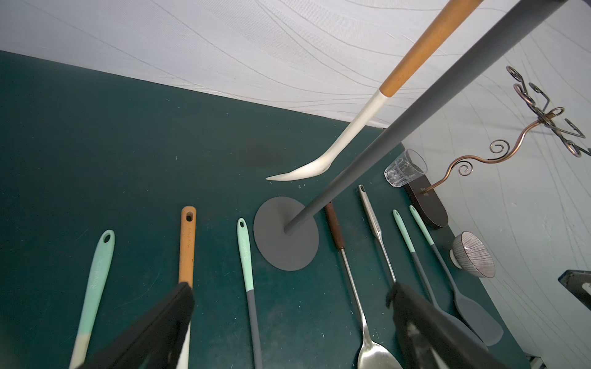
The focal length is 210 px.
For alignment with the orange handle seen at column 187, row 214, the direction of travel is left.
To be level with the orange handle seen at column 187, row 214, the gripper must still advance 212mm.
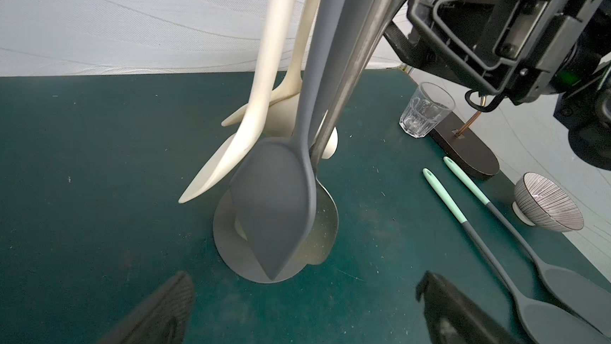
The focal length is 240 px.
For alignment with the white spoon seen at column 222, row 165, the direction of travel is left.
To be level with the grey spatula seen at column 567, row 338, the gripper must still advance 111mm.
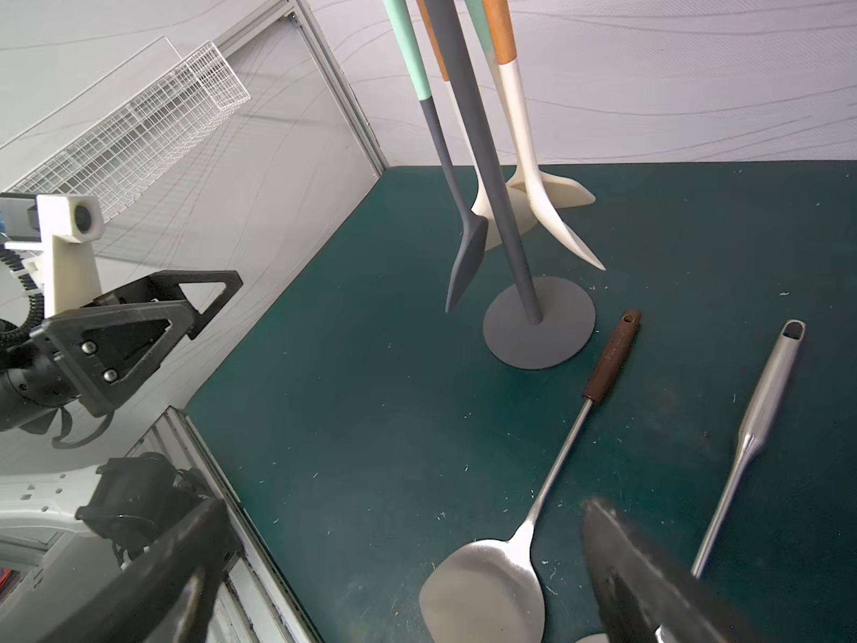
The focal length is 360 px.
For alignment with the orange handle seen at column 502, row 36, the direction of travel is right.
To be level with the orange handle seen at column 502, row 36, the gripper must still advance 254mm.
